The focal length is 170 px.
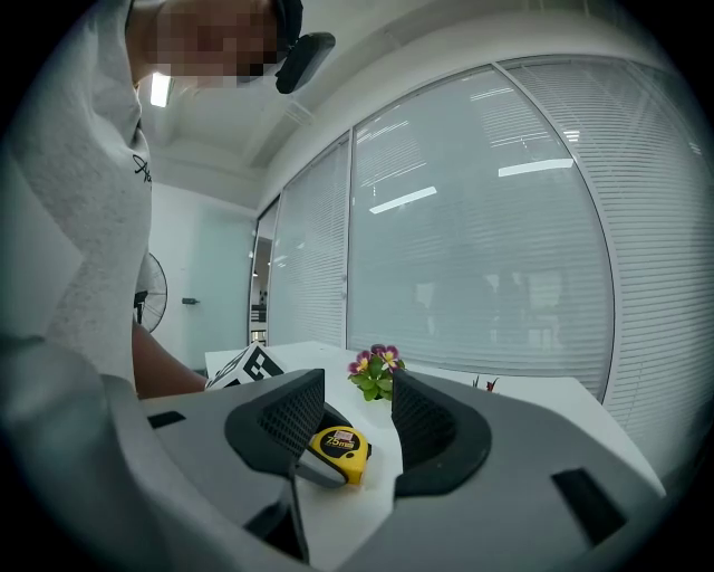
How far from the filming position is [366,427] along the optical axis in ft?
0.855

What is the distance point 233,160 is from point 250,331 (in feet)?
9.035

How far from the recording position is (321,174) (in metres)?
1.195

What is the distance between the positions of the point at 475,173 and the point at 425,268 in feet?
1.425

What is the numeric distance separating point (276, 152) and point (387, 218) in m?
2.775

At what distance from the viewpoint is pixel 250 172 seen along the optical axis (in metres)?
2.211

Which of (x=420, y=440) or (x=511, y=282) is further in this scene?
(x=511, y=282)

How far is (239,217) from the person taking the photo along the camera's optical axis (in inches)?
82.16

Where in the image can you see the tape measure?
[338, 449]

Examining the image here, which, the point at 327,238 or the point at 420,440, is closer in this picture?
the point at 420,440

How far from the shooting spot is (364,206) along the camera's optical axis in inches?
34.08

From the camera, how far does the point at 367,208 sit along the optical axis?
84.8 cm

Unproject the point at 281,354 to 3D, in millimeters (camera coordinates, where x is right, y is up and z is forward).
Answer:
(-341, -296, 679)

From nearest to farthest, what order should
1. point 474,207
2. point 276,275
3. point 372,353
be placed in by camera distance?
point 372,353, point 474,207, point 276,275

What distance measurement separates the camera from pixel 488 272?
481mm

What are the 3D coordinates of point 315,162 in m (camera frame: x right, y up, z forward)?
(-0.400, 1.139, 1.309)

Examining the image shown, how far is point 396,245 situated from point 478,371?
583 millimetres

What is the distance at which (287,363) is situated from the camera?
0.576m
